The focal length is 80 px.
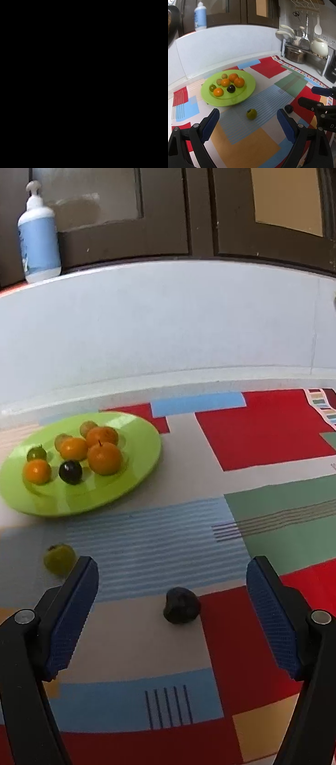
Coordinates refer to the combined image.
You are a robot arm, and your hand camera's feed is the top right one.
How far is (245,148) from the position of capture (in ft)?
0.446

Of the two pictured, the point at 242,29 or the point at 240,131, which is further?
the point at 242,29

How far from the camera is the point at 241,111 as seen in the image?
0.729ft

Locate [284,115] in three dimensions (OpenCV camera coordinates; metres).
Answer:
(0.041, 0.039, 0.087)

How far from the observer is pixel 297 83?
338 millimetres

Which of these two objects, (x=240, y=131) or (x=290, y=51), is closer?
(x=240, y=131)

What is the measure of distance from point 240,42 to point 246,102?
1.049 feet

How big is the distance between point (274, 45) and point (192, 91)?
630 millimetres

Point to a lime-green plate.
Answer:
[249,80]

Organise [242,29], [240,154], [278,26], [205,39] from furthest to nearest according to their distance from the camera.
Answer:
1. [278,26]
2. [242,29]
3. [205,39]
4. [240,154]

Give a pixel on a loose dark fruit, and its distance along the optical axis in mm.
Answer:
(288, 108), 204 mm

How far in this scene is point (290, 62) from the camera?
54.8 cm

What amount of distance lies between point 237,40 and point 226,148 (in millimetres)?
450

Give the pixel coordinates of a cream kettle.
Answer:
(319, 47)

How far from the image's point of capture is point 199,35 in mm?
240

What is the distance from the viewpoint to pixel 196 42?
0.247m

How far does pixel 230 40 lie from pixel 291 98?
1.248 ft

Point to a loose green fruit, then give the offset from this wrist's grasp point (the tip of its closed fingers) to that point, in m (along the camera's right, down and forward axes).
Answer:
(252, 113), offset (0.007, 0.035, 0.063)

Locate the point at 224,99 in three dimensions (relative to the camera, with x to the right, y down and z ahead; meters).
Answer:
(-0.092, 0.050, 0.251)

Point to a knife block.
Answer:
[333, 69]

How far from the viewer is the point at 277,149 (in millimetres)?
131

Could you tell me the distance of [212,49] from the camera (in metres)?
0.315
